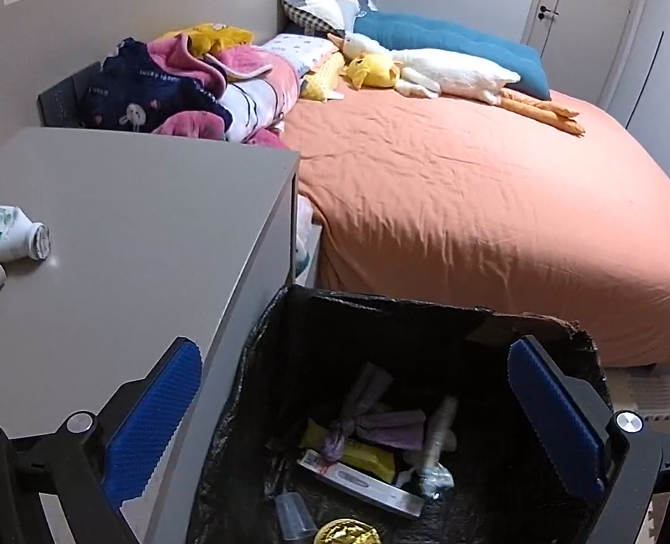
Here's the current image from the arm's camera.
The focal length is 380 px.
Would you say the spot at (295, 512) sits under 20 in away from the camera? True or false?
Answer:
True
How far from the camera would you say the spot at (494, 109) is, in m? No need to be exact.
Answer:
Roughly 1.35 m
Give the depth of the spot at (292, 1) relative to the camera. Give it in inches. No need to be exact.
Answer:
Roughly 57 in
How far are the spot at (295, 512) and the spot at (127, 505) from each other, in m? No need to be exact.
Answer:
Roughly 0.29 m
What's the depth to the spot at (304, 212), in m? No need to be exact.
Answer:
Roughly 0.79 m
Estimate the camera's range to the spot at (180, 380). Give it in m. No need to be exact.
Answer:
Roughly 0.10 m
